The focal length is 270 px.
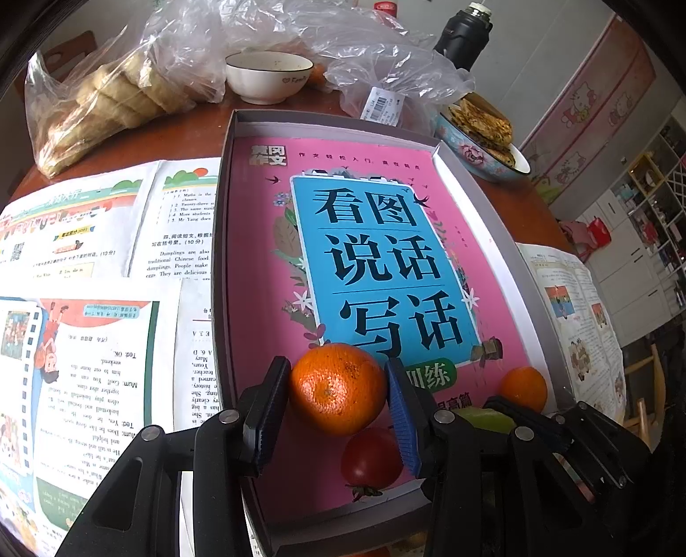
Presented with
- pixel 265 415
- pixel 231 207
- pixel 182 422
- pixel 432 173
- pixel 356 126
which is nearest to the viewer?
pixel 265 415

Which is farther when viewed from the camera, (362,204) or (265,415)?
(362,204)

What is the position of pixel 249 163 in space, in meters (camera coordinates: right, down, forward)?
(-0.075, -0.095, 0.201)

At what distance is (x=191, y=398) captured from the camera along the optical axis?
11.6cm

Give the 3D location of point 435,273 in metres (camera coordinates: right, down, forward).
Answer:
(0.068, -0.004, 0.194)

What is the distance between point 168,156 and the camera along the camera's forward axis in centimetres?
19.9

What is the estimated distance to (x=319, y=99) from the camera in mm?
329

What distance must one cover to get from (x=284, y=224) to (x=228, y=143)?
0.274 ft

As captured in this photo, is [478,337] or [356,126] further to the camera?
[356,126]

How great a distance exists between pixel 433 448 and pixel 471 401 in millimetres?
104

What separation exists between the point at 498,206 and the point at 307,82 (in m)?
0.33

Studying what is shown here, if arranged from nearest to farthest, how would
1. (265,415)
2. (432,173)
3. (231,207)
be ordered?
1. (265,415)
2. (231,207)
3. (432,173)

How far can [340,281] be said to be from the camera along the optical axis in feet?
0.55

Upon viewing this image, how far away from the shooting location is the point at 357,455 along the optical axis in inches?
3.82

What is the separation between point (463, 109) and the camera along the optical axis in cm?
32.3

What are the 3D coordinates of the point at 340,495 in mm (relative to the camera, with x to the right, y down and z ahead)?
(-1, 104, 101)

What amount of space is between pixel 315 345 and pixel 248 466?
8.3cm

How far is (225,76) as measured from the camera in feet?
0.76

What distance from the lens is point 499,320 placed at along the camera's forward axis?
19.2 cm

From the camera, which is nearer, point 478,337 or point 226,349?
point 226,349

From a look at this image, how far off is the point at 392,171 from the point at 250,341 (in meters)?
0.20

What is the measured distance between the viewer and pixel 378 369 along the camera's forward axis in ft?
0.35

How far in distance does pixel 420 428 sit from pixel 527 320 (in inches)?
6.98
